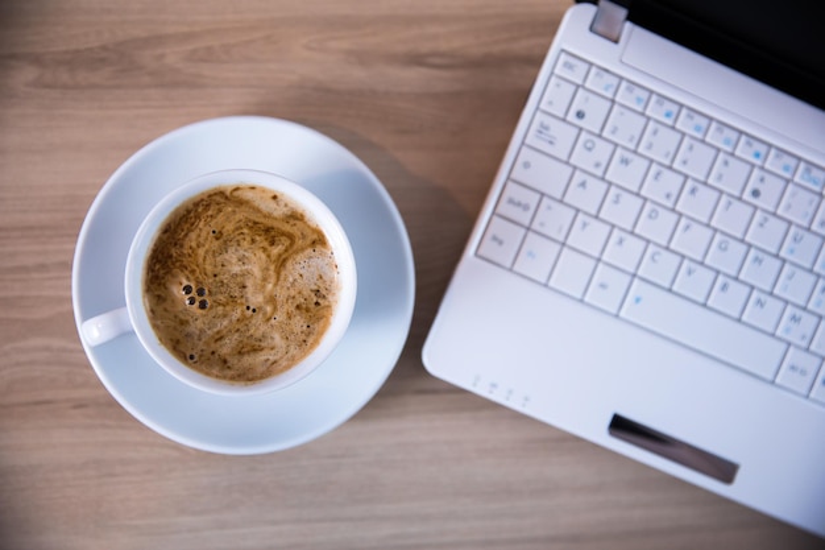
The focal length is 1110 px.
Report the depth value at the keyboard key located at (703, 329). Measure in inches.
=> Somewhere near 18.0in.
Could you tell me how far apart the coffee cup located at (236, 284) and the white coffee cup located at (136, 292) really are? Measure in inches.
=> It's about 1.6in.
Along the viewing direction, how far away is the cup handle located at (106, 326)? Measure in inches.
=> 16.2in from the camera.
